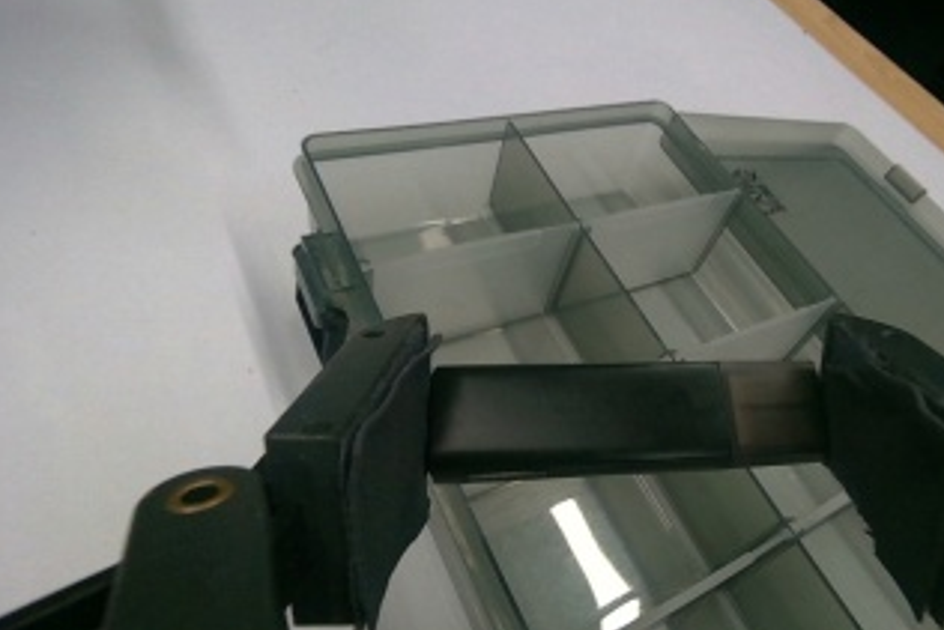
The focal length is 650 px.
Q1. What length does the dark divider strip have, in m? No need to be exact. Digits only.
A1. 0.05

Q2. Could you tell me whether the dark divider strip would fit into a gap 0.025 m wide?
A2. Yes.

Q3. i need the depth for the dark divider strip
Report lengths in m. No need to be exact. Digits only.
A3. 0.08

